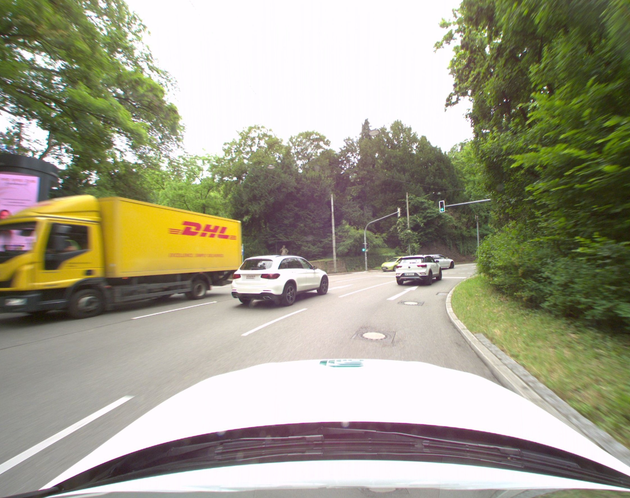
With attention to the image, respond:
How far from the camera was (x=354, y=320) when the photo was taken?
6601 mm

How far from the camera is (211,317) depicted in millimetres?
7392

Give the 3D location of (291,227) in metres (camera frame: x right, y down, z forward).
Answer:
(-2.90, -2.74, 35.86)

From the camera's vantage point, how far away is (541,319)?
14.7 ft

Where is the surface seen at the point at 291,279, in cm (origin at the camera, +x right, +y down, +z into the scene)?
(-73, 98, 907)

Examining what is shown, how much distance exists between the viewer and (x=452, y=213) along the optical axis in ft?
116

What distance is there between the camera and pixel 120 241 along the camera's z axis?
8603 mm

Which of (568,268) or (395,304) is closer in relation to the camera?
(568,268)

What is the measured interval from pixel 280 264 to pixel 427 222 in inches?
1240

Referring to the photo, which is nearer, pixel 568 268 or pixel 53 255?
pixel 568 268

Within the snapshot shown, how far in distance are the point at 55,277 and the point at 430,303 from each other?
33.2ft

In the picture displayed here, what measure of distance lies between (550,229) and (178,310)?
9.43 metres

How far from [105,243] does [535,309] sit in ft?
36.3

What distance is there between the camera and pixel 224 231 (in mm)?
12074

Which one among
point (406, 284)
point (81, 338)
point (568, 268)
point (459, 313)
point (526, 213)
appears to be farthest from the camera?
point (406, 284)

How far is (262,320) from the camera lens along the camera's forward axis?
681 cm

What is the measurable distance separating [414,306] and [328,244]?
92.0 ft

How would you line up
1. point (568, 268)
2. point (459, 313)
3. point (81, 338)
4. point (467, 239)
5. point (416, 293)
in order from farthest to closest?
1. point (467, 239)
2. point (416, 293)
3. point (459, 313)
4. point (81, 338)
5. point (568, 268)

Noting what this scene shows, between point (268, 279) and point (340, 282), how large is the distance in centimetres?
990

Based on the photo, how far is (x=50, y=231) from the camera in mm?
8078

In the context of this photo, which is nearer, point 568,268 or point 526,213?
point 568,268

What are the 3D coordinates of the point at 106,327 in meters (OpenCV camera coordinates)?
(-4.52, 1.71, 6.38)

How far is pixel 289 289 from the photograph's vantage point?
900 cm
